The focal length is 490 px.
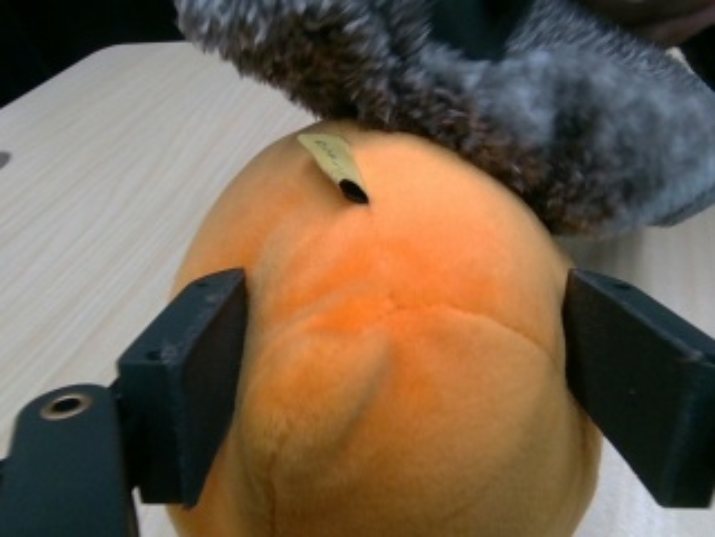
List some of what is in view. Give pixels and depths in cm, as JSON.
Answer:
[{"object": "grey fuzzy cloth", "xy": [512, 101], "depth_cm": 10.9}]

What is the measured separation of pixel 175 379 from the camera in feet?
0.214

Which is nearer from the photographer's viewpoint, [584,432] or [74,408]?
[74,408]

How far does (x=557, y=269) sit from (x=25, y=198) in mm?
369

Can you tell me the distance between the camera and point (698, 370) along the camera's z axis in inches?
2.57

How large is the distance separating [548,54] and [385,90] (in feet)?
0.136

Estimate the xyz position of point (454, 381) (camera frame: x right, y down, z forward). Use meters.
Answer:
(0.015, 0.017, 0.074)

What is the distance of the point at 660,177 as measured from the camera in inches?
4.63

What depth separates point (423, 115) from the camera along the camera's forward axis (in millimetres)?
105

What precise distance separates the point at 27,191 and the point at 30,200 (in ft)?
0.047

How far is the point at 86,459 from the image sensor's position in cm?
5.3

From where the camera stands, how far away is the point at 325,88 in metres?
0.095

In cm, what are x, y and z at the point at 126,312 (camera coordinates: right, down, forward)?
(-11.5, 2.2, 24.2)

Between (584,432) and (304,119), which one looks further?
(304,119)

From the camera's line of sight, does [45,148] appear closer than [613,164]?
No

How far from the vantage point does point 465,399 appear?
0.242 feet

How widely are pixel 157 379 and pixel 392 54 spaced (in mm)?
83

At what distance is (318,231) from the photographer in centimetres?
8.5
